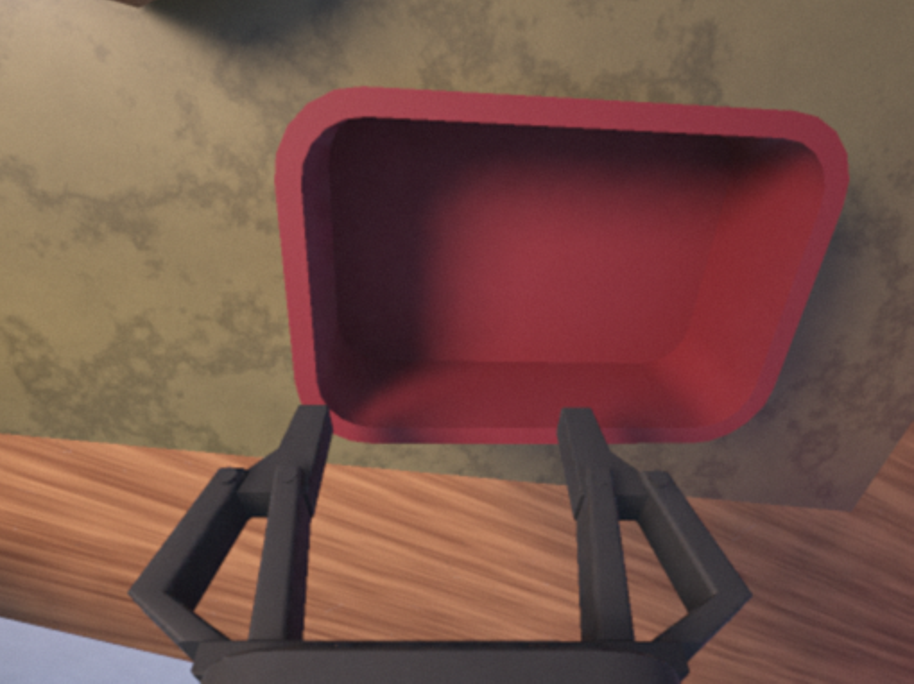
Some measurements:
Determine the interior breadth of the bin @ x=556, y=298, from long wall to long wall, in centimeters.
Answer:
10.0
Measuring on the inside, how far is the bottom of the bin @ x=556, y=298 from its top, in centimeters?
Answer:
5.0
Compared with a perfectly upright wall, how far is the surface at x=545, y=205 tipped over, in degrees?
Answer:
90
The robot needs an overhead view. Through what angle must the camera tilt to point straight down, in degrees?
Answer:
27
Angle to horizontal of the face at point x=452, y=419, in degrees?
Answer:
87
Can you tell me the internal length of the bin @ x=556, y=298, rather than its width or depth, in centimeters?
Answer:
15.3
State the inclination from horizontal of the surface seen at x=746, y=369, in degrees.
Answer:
90
